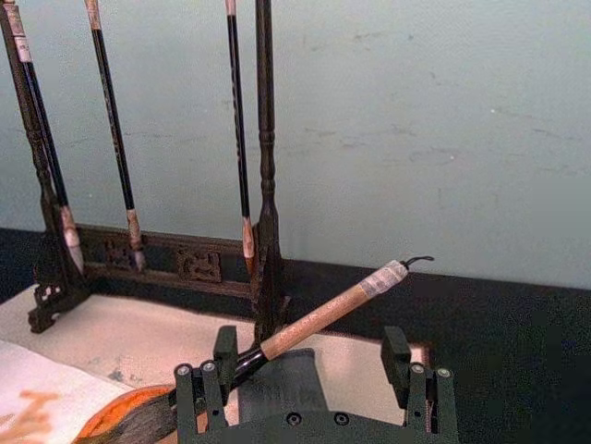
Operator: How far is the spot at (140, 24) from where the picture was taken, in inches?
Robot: 18.5
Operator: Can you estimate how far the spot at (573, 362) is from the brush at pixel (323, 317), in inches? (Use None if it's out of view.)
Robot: 9.7
